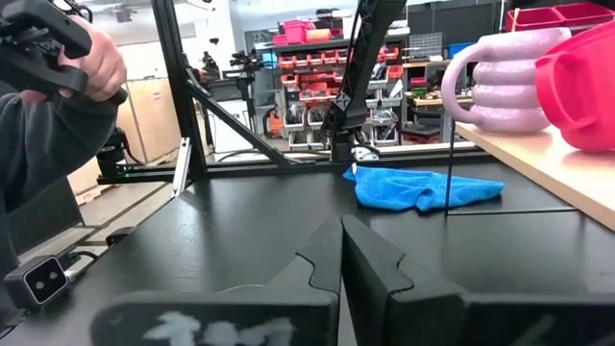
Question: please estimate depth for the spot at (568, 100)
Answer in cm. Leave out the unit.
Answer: 24.0

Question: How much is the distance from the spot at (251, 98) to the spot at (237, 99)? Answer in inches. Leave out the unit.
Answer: 6.2

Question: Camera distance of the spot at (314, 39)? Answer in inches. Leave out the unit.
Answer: 95.4

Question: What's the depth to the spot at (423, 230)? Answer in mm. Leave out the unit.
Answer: 451

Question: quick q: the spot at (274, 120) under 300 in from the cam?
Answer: Yes.

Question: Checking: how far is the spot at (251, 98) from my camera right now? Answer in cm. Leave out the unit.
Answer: 356.0

